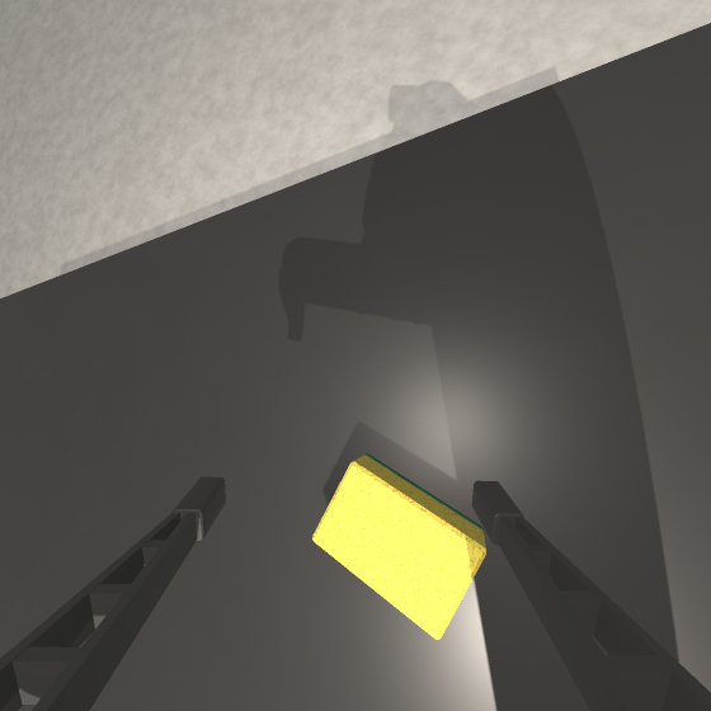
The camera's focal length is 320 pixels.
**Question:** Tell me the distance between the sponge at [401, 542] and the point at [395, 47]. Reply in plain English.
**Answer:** About 1414 mm.

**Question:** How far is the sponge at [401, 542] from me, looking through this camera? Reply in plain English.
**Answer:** Maybe 189 mm.

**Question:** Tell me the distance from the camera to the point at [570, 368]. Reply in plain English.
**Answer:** The camera is 203 mm from the point at [570, 368].

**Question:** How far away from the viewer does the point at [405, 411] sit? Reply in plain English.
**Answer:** Around 232 mm.

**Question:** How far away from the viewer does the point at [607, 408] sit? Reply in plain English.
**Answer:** About 194 mm from the camera.

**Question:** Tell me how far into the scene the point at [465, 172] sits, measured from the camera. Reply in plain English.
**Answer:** Roughly 241 mm.

